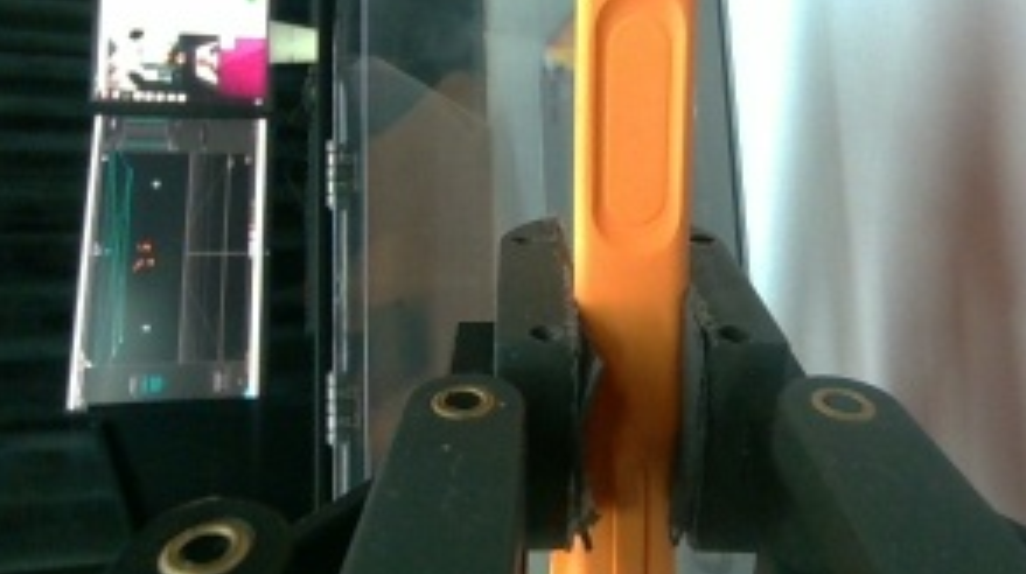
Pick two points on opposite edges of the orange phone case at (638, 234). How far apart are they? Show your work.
Physical span ≈ 1.2 cm
Edges: (574, 232), (686, 236)
Apparent span = √((686 - 574)² + (236 - 232)²) = 112 px
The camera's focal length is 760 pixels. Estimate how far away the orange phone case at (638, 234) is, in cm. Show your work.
Depth = focal length · physical span / apparent span = 760 · 1.2 / 112 = 8.1 cm
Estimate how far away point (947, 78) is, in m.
0.142
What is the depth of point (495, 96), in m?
0.184
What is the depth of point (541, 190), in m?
0.186
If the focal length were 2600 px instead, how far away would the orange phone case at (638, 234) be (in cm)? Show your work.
Depth = focal length · physical span / apparent span = 2600 · 1.2 / 112 = 27.9 cm
